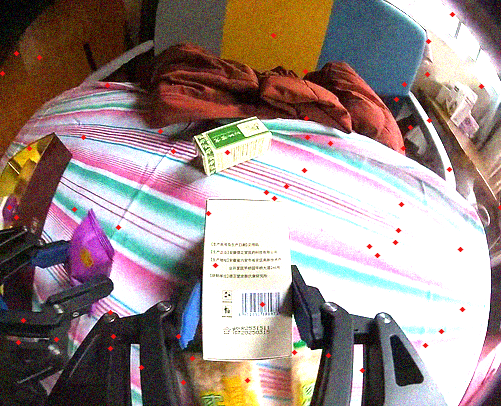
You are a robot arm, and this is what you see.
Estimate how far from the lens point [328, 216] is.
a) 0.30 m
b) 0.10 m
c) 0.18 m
c)
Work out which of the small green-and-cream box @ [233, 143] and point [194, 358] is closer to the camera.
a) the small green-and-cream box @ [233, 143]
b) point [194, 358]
b)
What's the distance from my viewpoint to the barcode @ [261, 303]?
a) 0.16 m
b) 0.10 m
b)
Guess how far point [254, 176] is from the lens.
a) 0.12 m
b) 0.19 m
b)
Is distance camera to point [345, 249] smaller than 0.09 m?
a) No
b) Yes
a)
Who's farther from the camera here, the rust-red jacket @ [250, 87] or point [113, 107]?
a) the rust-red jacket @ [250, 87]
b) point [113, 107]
b)
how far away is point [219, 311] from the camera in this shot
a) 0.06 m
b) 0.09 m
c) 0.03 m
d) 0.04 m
b)
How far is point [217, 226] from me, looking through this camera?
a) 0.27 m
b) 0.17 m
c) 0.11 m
c)
